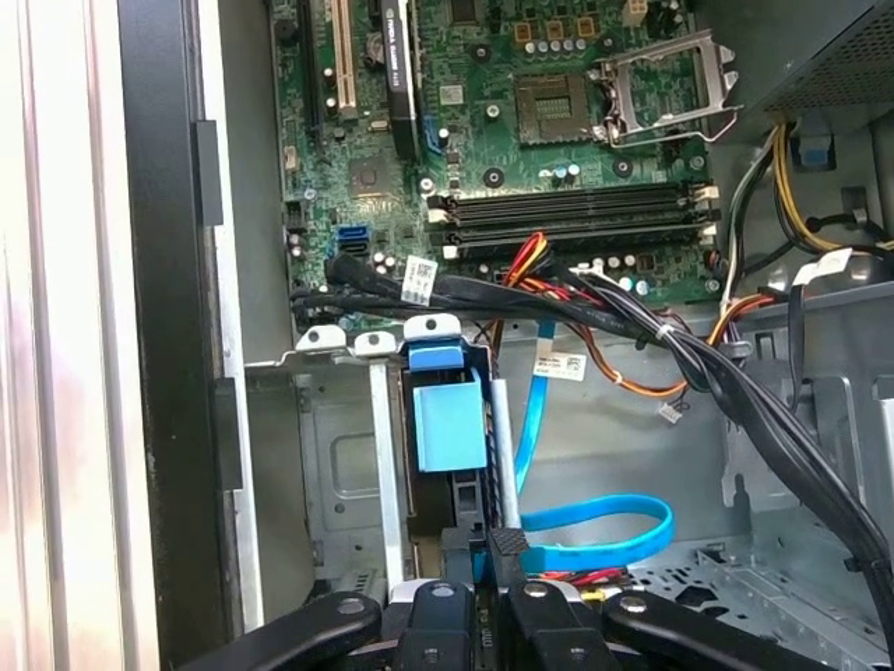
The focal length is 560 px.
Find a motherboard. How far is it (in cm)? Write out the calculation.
Position in the image: (559, 141)
Endpoints: (282, 152), (704, 152)
Apparent span = 704 - 282 = 422 px
Physical span: about 24.1 cm
Distance = focal length * physical span / apparent span = 560 * 24.1 / 422 = 32.0 cm
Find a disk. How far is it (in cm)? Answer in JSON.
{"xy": [451, 427], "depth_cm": 16.9}
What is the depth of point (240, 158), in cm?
24.2
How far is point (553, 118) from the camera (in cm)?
31.8
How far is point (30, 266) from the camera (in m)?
0.33
